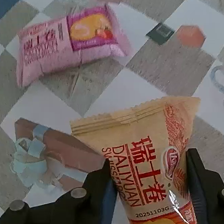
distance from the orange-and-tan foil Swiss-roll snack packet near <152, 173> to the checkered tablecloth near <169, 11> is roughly 182 mm
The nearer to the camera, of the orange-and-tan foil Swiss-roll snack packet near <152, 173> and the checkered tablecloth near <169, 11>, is the orange-and-tan foil Swiss-roll snack packet.
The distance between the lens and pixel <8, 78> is 204 mm.
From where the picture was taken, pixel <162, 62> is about 187 mm away.
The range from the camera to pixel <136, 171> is 92 mm.
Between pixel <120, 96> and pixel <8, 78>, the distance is 124 mm.
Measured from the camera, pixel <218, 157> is 159 mm away.
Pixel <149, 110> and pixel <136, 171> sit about 30 mm from each other.
